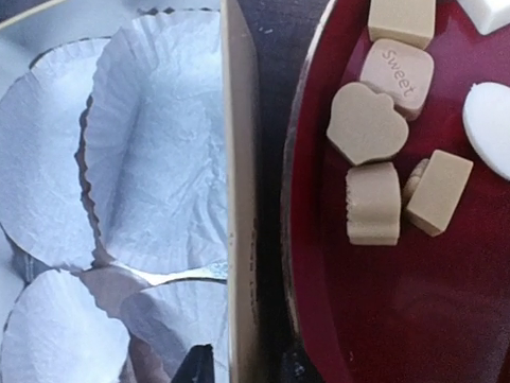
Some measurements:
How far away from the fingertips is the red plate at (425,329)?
It's 6.2 centimeters.
